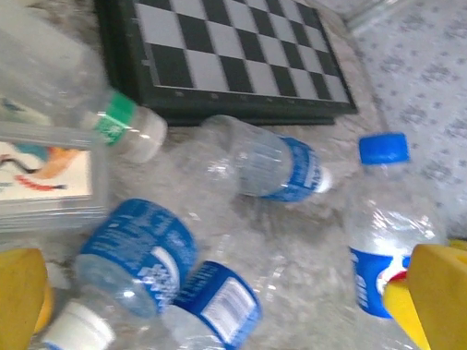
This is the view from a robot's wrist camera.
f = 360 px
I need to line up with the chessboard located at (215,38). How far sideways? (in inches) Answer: 0.3 inches left
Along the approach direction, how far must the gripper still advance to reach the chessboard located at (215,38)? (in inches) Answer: 11.7 inches
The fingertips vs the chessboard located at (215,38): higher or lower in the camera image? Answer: lower
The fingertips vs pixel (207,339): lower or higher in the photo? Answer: higher
